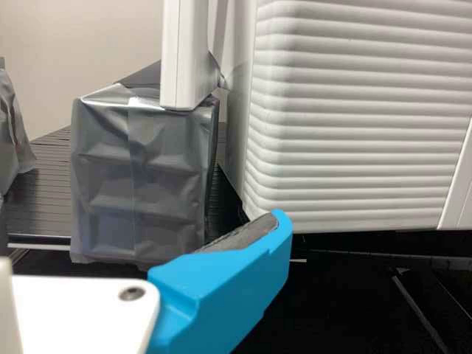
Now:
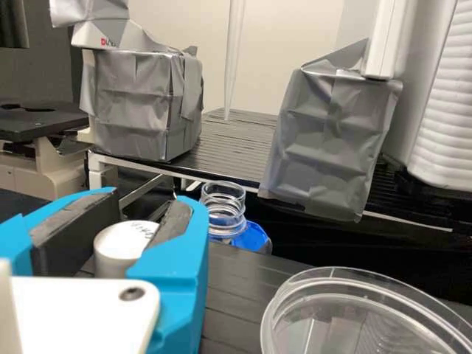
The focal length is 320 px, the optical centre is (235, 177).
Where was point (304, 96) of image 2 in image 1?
[95, 134]
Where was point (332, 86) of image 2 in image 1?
[127, 120]
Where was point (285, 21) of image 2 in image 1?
[150, 15]
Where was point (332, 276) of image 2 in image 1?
out of view
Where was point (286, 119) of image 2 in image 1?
[80, 165]
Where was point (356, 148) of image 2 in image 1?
[177, 193]
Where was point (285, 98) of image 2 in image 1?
[71, 137]
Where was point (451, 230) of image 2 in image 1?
[305, 260]
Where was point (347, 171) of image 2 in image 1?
[173, 220]
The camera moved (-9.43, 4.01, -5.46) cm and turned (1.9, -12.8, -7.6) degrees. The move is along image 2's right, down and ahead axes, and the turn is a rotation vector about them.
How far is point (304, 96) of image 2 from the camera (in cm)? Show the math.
Same point in image 1: (95, 134)
Lens distortion: small
Corrected for the turn = (95, 134) rotated by (-1.9, 12.8, 7.6) degrees = (180, 135)
Shift in x = 180 - 304 = -124 px
Pixels from centre = 180 - 235 = -55 px
Depth = (focal length · move right - pixels from centre · move ahead) / shift = (320 · (-9.43) - (-55) · (-5.46)) / (-124) = (-3017.6 - 300.3) / (-124) = -3317.9 / (-124) = 26.8 cm
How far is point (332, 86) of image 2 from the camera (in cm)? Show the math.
Same point in image 1: (127, 120)
Lens distortion: small
Corrected for the turn = (127, 120) rotated by (-1.9, 12.8, 7.6) degrees = (210, 125)
Shift in x = 210 - 332 = -122 px
Pixels from centre = 210 - 235 = -25 px
Depth = (focal length · move right - pixels from centre · move ahead) / shift = (320 · (-9.43) - (-25) · (-5.46)) / (-122) = (-3017.6 - 136.5) / (-122) = -3154.1 / (-122) = 25.9 cm
